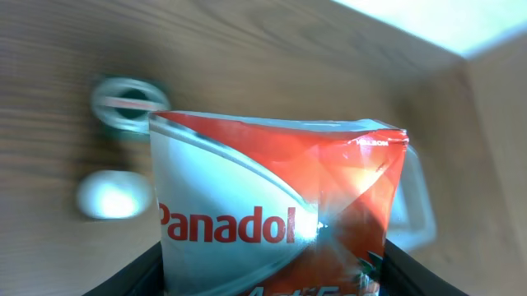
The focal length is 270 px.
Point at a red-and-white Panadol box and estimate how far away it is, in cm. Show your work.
Pixel: (275, 187)
Opposite edges: (159, 203), (390, 203)
Apparent size = 390 - 159 = 231 px
Physical size: about 6.1 cm
Distance = focal length * physical size / apparent size = 270 * 6.1 / 231 = 7.1 cm
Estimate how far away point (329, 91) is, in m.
0.475
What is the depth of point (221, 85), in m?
0.358
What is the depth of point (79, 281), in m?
0.234
